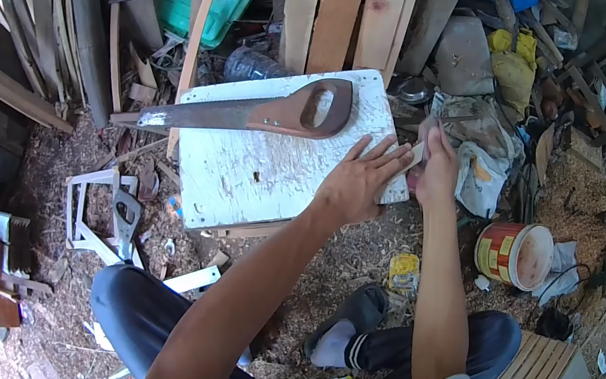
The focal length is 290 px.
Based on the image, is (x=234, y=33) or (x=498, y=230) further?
(x=234, y=33)

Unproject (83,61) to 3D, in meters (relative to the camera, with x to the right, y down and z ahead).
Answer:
(-0.697, -0.384, 0.650)

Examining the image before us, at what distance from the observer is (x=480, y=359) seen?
1.231 feet

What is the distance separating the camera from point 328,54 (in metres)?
0.770

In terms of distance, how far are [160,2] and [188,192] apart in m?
0.788

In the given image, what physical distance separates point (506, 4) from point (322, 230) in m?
0.973

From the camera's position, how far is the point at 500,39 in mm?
757

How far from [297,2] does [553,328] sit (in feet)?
4.644

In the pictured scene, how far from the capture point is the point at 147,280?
353mm

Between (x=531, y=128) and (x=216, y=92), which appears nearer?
(x=216, y=92)

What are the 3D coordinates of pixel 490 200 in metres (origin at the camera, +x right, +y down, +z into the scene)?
(0.571, 0.041, 0.761)

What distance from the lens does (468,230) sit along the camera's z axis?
81.4 centimetres

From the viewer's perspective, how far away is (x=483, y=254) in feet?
2.397

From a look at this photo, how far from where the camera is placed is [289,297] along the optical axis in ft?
2.430

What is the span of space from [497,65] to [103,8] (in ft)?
4.083

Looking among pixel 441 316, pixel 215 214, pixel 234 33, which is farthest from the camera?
pixel 234 33

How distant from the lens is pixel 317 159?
0.438 metres

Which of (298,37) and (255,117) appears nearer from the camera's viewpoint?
(255,117)

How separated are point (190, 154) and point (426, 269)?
37.9 cm

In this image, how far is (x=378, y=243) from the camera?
0.768 meters

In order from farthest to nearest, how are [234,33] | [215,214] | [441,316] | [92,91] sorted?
[234,33] → [92,91] → [215,214] → [441,316]

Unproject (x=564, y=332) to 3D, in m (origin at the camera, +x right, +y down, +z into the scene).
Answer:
(0.988, 0.575, 0.668)

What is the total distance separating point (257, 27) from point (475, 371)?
111.9 cm
